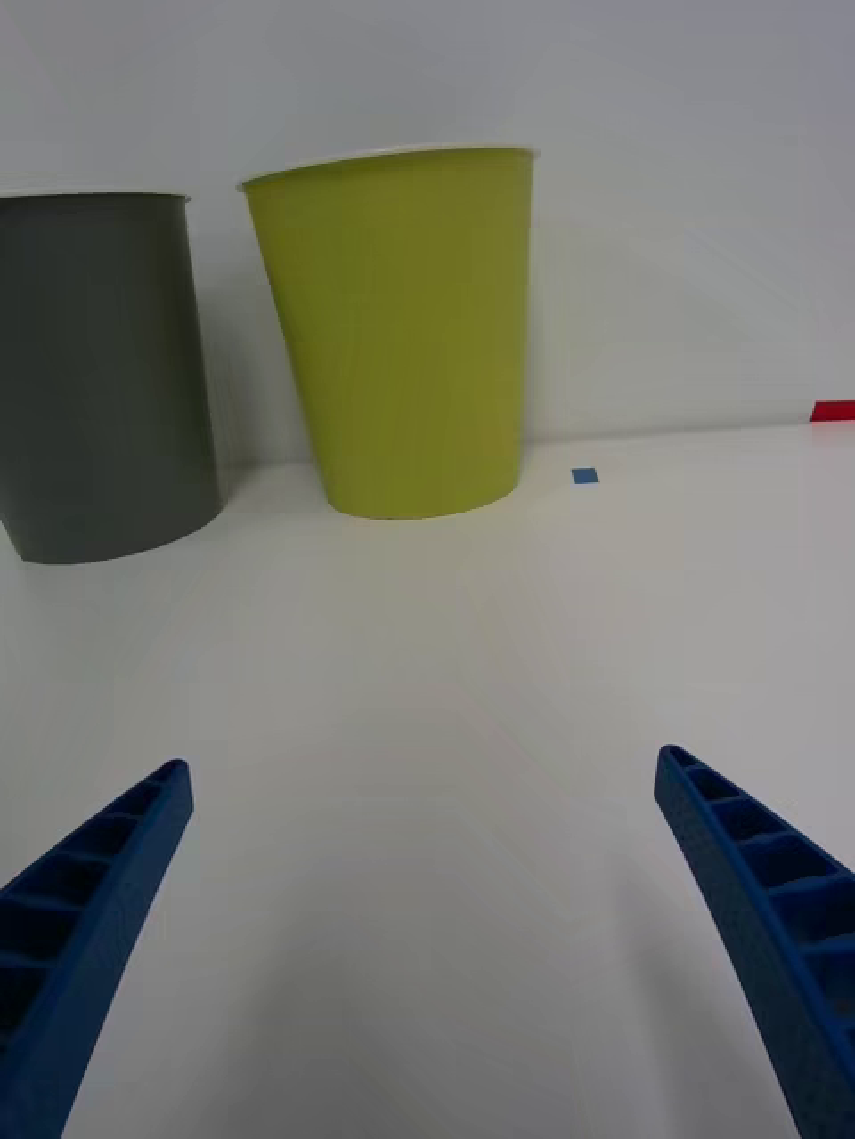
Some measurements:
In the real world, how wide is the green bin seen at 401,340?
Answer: 17.0cm
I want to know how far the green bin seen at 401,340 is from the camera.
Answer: 44.5cm
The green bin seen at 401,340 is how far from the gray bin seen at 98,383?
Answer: 19.6cm
